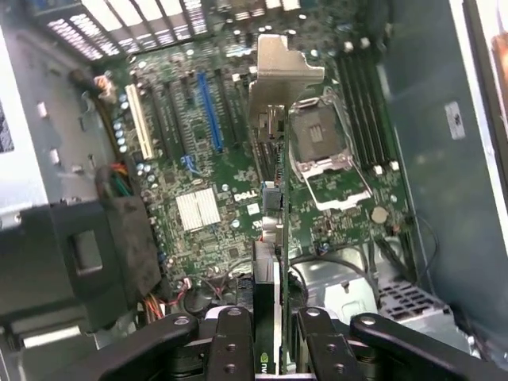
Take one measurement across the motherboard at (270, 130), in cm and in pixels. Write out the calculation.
Physical size ≈ 30.9 cm
Opposite edges: (131, 161), (384, 106)
Size in pixels = √((384 − 131)² + (161 − 106)²) = 259 px
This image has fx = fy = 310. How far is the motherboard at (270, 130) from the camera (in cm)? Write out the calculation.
Depth = focal length × physical size / size in pixels = 310 × 30.9 / 259 = 37.0 cm
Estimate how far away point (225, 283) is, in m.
0.38
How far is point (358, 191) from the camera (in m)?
0.38
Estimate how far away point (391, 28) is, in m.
0.33
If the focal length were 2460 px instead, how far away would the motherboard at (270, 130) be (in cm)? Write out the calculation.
Depth = focal length × physical size / size in pixels = 2460 × 30.9 / 259 = 293.5 cm
